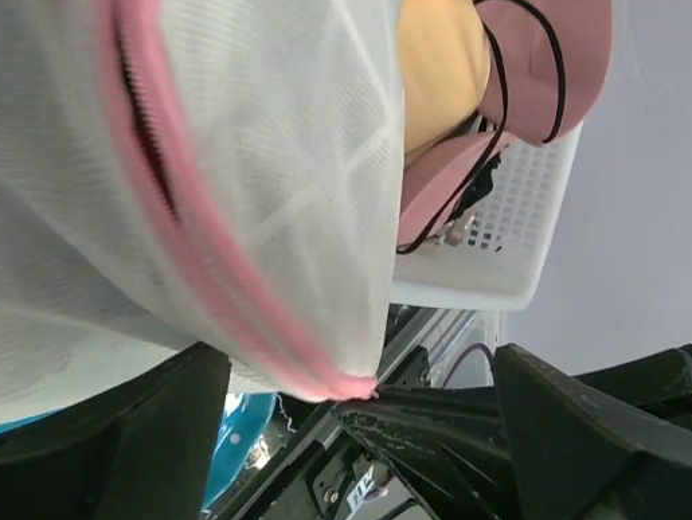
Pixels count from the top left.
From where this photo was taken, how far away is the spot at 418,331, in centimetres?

I'd say 57.2 cm.

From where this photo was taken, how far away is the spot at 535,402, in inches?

It's roughly 4.1 in from the lens.

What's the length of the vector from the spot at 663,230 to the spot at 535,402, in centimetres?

~55.3 cm

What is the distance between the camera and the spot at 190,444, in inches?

Around 4.5 in.

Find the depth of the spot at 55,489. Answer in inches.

About 2.5 in.

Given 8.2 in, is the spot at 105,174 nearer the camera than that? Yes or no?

Yes.

